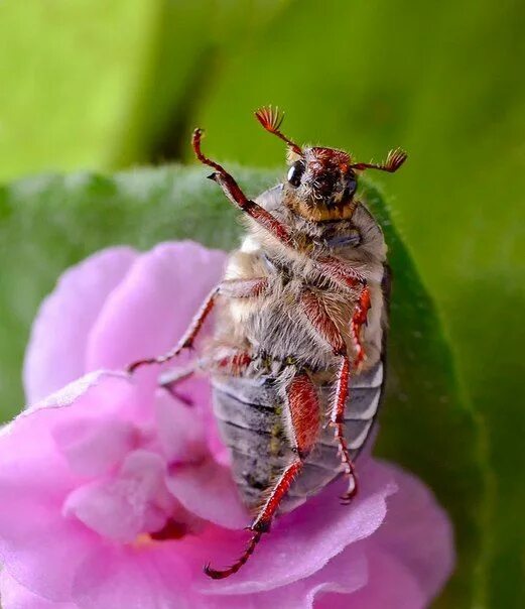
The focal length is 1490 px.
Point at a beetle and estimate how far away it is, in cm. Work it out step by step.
Pixel: (295, 329)
Opposite edges: (235, 571), (315, 147)
Apparent size = sqrt((315 - 235)**2 + (571 - 147)**2) = 431 px
True size ~ 2.9 cm
Distance from the camera = focal length * true size / apparent size = 1490 * 2.9 / 431 = 10.0 cm
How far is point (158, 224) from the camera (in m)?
0.115
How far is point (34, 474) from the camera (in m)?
0.102
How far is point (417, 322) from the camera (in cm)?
10.7
